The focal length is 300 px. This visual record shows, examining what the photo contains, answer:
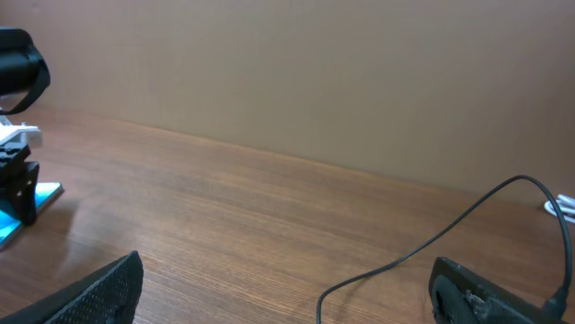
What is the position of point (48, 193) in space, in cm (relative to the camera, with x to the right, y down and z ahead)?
(-34.5, 4.6, 42.6)

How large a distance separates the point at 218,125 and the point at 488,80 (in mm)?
533

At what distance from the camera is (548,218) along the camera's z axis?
1.675 ft

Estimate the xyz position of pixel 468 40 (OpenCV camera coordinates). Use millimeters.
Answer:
(298, -199, 485)

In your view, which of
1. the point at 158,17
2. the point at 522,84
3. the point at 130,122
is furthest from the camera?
the point at 130,122

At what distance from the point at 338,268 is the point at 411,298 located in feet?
0.281

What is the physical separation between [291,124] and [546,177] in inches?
18.87

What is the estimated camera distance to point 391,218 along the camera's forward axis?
468mm

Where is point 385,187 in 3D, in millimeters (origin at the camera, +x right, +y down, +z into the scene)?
(185, 47, 560)

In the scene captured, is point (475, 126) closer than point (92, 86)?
Yes

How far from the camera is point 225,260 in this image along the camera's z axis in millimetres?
354

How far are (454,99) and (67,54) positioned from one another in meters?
0.880

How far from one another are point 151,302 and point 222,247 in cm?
10.2

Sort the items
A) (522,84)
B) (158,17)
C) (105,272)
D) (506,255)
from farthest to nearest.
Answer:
1. (158,17)
2. (522,84)
3. (506,255)
4. (105,272)

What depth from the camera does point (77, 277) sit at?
309mm

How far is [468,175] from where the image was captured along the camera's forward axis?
1.868ft

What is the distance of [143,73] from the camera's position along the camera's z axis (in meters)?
0.688

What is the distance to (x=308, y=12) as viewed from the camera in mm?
538

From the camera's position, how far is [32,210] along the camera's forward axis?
374mm

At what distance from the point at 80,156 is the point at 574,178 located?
89.1 cm

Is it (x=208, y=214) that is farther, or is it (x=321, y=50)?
(x=321, y=50)

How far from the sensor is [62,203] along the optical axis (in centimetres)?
41.9

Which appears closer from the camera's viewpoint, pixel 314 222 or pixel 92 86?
pixel 314 222
